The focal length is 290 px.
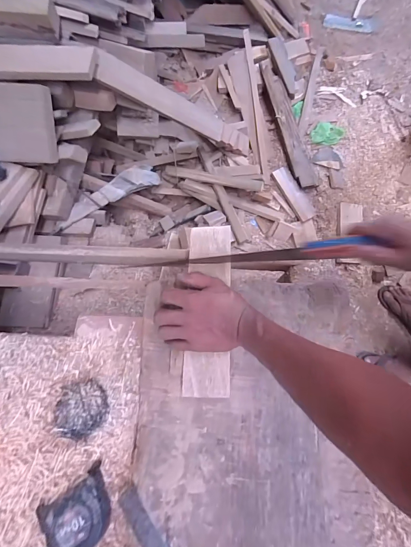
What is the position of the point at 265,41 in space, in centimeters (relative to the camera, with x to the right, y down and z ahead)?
(31.5, -124.2, 128.4)

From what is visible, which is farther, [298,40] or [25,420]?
[298,40]

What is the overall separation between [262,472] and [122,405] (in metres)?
0.24

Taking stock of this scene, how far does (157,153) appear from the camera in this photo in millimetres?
1245

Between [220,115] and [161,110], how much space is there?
492 mm

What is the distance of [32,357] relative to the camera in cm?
57.2

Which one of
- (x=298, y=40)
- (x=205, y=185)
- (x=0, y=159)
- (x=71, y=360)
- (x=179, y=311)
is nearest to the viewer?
(x=179, y=311)

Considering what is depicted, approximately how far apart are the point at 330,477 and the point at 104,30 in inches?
46.89

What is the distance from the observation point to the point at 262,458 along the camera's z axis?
48.4cm

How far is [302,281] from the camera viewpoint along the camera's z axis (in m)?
0.56

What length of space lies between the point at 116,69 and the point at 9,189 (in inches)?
17.46

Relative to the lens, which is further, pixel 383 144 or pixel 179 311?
pixel 383 144

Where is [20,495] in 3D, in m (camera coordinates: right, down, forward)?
(-0.265, 0.312, 0.525)

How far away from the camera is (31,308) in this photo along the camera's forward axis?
0.90 metres

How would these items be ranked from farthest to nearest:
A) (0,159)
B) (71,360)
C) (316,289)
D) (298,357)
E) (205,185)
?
(205,185), (0,159), (71,360), (316,289), (298,357)

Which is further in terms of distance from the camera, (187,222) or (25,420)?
(187,222)

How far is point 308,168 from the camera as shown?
3.812ft

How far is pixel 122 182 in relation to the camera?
3.398 ft

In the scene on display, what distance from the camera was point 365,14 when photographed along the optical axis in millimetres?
1362

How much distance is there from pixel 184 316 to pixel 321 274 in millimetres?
285

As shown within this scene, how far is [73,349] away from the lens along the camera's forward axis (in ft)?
1.88

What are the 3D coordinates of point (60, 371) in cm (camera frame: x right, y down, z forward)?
(-24.3, 15.3, 56.4)

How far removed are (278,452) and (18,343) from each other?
1.563 ft
